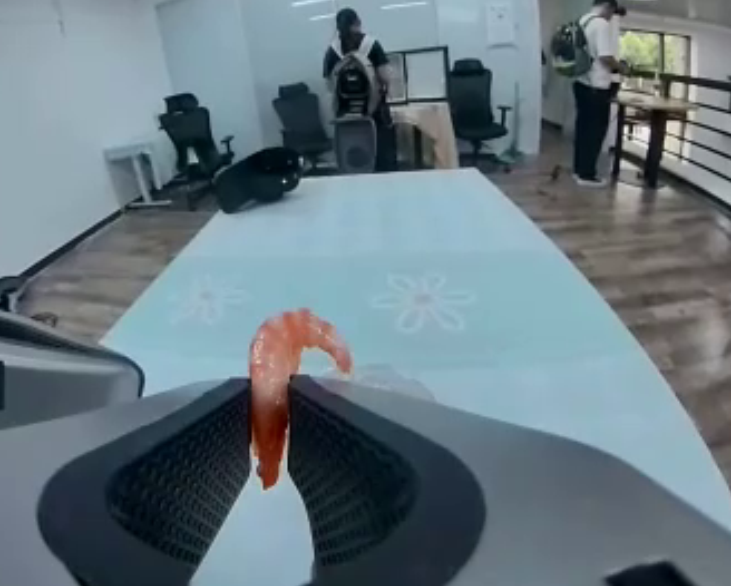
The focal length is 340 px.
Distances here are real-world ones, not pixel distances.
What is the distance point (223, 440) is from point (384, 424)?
47mm

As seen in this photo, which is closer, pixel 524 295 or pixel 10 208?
pixel 524 295

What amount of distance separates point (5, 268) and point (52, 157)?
3.426 feet

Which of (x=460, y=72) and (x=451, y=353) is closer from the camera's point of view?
(x=451, y=353)

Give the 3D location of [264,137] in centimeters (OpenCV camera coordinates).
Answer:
(-109.6, -173.2, 335.9)

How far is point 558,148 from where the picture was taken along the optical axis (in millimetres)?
3684

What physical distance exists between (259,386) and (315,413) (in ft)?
0.080

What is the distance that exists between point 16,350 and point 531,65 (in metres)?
4.288

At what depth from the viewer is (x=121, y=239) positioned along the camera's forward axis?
242.2 centimetres

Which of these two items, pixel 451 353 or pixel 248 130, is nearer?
pixel 451 353

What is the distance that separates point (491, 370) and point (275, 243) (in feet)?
1.629

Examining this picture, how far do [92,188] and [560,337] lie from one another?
3.539 m

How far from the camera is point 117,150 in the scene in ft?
8.092

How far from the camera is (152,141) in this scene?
8.423ft

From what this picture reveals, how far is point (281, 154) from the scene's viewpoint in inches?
34.44

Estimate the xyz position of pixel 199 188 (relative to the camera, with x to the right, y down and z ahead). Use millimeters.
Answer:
(-1676, -1031, 3020)

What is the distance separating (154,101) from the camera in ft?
9.724

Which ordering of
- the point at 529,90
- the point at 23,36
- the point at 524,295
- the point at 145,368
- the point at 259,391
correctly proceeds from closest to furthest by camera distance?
the point at 259,391 < the point at 145,368 < the point at 524,295 < the point at 23,36 < the point at 529,90

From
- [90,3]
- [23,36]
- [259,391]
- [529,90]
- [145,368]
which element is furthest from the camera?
[529,90]

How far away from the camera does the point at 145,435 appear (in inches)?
2.66

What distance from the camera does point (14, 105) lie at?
4.623ft

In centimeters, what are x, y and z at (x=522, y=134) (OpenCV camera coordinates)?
(182.2, -164.4, 345.3)

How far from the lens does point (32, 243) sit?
1862 mm
